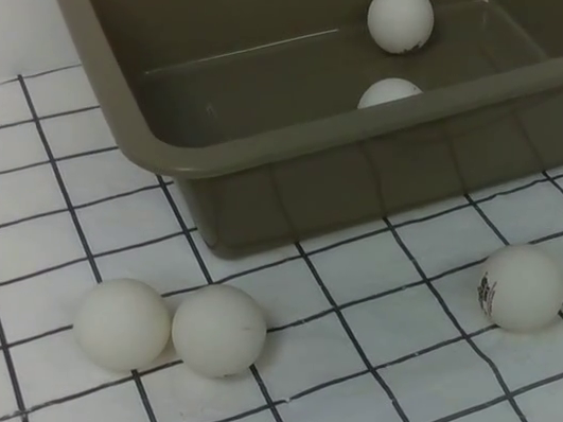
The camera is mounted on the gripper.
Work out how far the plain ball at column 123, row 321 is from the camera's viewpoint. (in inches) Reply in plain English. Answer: The camera is separated from the plain ball at column 123, row 321 by 16.1 in.
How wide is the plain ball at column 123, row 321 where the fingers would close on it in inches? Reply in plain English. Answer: To grasp the plain ball at column 123, row 321, the gripper must open about 1.6 in.
